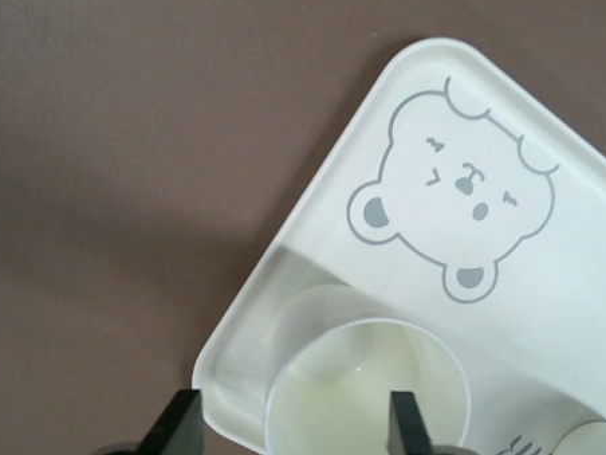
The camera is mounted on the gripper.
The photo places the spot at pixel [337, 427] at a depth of 24.0 centimetres.
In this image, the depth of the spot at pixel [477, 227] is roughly 26.5 centimetres.
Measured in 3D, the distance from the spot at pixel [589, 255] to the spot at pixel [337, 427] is 16.6 centimetres.
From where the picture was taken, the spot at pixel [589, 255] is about 27.8 centimetres away.
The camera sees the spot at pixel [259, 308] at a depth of 25.2 centimetres.
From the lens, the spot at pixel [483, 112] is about 25.5 centimetres away.
